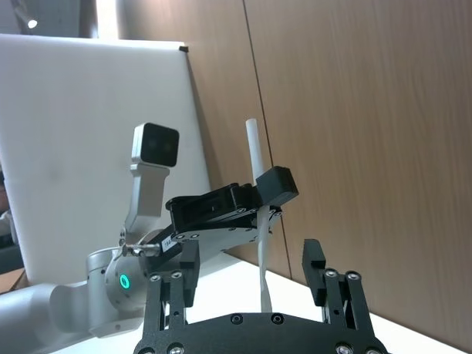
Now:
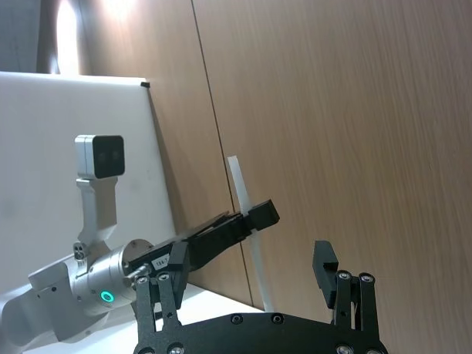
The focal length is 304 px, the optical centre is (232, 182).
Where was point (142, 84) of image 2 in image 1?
[180, 48]
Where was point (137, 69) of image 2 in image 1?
[176, 33]
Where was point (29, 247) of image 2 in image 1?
[75, 210]
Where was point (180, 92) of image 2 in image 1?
[221, 56]
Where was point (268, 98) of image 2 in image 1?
[317, 57]
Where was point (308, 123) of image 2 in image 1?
[363, 84]
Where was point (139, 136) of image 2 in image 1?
[178, 103]
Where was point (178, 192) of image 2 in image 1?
[216, 160]
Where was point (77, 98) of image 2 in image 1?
[117, 63]
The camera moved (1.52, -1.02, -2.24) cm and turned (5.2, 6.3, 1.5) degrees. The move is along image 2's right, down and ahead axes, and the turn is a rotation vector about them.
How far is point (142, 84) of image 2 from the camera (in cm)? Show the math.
Match in image 1: (180, 48)
Lens distortion: small
With the camera's turn undone = (180, 48) rotated by (-5.2, -6.3, -1.5) degrees = (144, 79)
Disparity in y = 79 - 84 = -5 px, too small to triangulate
Depth: about 96.8 cm
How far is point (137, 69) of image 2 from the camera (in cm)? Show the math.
Match in image 1: (176, 33)
Lens distortion: small
With the camera's turn undone = (176, 33) rotated by (-5.2, -6.3, -1.5) degrees = (140, 64)
Disparity in y = 64 - 69 = -5 px, too small to triangulate
Depth: about 101.6 cm
